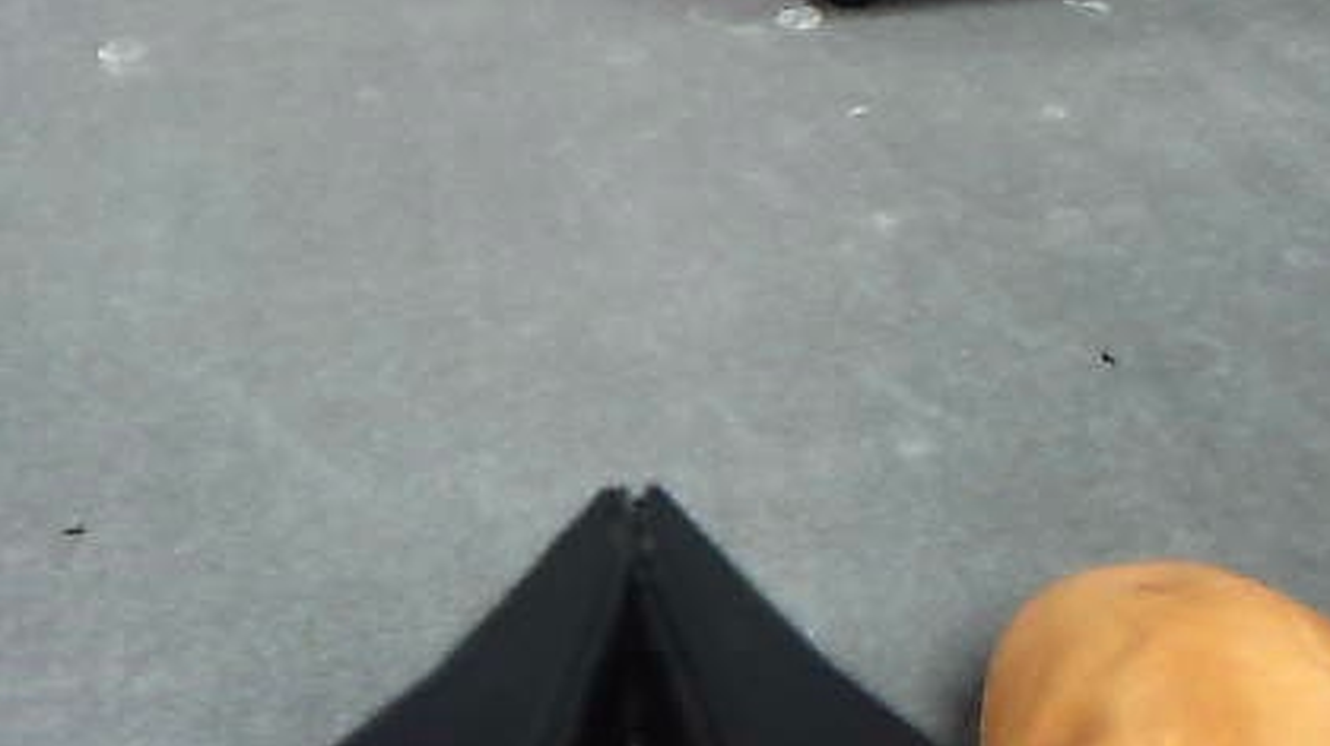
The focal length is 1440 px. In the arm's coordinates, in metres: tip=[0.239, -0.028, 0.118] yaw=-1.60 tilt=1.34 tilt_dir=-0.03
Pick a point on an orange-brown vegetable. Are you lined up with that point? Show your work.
Orange-brown vegetable: at (1214, 690)
Going straight down, the gripper lands: below the picture
Error right in the picture ≈ 0.072 m
Error up in the picture ≈ 0.034 m
Picture right, in the arm's axes = (cos(yaw), sin(yaw)) = (cos(-1.60), sin(-1.60)) = (-0.029, -1.000)
Picture up, in the arm's axes = (-sin(yaw), cos(yaw)) = (1.000, -0.029)
Move = error right · picture right + error up · picture up = 0.072 · (-0.029, -1.000) + 0.034 · (1.000, -0.029) = (0.032, -0.073) m
New position = tip + move = (0.239, -0.028) + (0.032, -0.073) = (0.271, -0.101) m
Distance to move = √(0.032² + (-0.073)²) = 0.080 m
Lined up (within 0.02 m)? 0.080 ≥ 0.02, so no
